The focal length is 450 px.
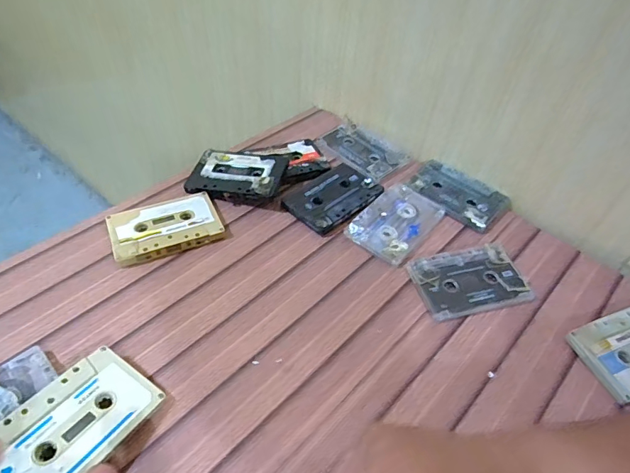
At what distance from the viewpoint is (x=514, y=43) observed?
39.9 centimetres

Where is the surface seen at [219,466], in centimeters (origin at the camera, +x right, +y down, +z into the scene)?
(-6.4, 15.4, 29.8)

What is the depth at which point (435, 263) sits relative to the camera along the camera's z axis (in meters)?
0.416

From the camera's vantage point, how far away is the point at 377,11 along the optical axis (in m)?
0.478

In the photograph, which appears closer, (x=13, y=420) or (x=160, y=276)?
(x=13, y=420)

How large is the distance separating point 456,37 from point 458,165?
0.142 metres

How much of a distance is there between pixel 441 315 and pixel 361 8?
34.1cm

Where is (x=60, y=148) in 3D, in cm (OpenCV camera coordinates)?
(-89.9, -31.2, 157.6)

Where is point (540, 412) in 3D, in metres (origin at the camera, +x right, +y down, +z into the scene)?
(0.165, 0.129, 0.327)

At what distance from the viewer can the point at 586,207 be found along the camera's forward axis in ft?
1.443

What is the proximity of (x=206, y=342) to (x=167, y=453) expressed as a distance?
0.084 meters

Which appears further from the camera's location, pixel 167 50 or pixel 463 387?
pixel 167 50

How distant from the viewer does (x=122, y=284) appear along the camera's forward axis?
39.1cm

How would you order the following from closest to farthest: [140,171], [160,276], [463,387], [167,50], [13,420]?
1. [13,420]
2. [463,387]
3. [160,276]
4. [167,50]
5. [140,171]

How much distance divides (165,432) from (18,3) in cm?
142.3

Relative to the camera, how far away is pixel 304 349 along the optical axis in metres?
0.358

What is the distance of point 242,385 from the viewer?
0.335 metres

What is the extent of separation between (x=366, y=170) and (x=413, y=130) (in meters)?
0.076

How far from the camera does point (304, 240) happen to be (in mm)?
441

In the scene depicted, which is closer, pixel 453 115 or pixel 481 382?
pixel 481 382

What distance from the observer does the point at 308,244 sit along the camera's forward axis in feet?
1.435

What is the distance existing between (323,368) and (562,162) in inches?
11.94

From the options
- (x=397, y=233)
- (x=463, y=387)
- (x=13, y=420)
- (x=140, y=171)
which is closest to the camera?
(x=13, y=420)
